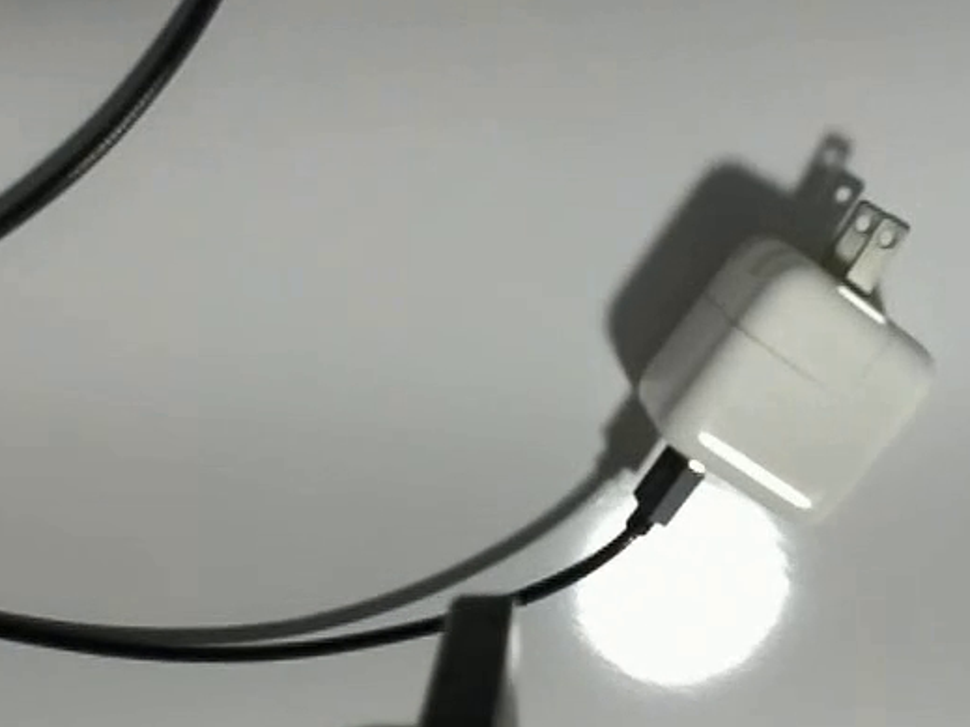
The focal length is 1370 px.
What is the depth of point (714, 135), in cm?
27.6
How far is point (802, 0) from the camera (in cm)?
26.8
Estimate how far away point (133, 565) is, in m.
0.286
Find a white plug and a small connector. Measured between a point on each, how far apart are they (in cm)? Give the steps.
White plug: pixel (784, 385), depth ≈ 26.8 cm
Small connector: pixel (668, 484), depth ≈ 28.2 cm
Gap in the image plane ≈ 3.0 cm
Depth gap = 28.2 − 26.8 = 1.4 cm
Distance = √(gap in the image plane² + depth gap²) = √(3.0² + 1.4²) = 3.3 cm
